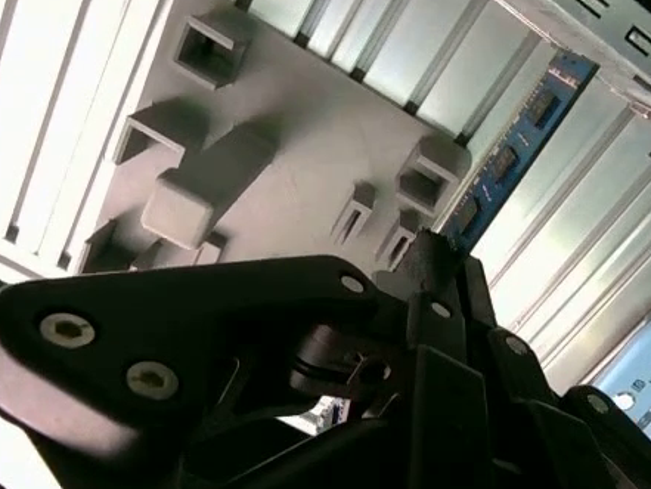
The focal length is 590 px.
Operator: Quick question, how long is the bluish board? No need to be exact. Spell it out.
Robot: six centimetres
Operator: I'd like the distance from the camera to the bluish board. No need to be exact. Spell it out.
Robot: fifteen centimetres
